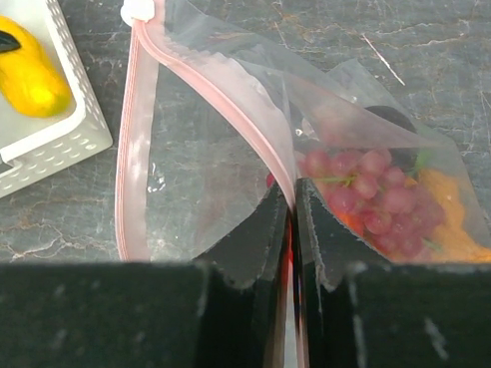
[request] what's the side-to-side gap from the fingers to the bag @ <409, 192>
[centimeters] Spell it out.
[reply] right ten centimetres
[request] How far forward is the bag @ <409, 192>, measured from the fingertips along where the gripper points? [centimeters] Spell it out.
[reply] twelve centimetres
